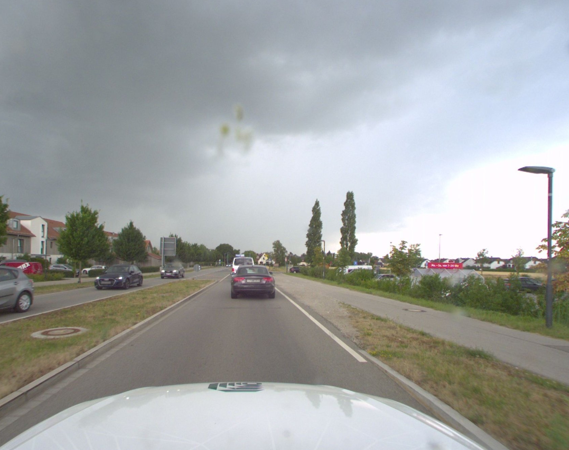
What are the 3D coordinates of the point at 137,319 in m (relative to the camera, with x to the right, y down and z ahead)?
(-3.57, 2.24, 7.28)

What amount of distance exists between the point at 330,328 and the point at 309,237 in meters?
65.7

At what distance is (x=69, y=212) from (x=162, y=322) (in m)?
24.4

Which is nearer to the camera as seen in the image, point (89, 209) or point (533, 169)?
point (533, 169)

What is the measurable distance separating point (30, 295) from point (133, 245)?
30.1 metres

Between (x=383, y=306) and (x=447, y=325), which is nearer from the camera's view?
(x=447, y=325)

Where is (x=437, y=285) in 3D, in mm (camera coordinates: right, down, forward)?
(8214, 3403, 19664)

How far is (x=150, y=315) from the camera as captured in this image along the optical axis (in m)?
8.00

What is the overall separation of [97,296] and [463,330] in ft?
45.0

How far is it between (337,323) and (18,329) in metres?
7.44

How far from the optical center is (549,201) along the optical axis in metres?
9.44

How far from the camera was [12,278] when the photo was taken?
8.73 meters

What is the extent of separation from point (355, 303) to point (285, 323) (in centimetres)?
632

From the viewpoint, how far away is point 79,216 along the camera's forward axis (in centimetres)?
2584

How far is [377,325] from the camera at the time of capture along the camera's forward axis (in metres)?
8.41

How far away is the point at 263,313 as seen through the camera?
371 inches

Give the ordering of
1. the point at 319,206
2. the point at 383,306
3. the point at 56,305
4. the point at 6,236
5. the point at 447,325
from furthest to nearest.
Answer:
the point at 319,206 > the point at 6,236 > the point at 383,306 > the point at 56,305 > the point at 447,325

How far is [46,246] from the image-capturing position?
171ft

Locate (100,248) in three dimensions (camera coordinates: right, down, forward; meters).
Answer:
(-15.97, 1.94, 26.09)

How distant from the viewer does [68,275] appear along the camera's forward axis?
37717 mm

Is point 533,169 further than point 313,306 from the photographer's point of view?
No

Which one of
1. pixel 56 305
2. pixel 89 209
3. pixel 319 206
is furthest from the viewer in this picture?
pixel 319 206

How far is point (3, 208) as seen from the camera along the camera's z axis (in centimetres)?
1524
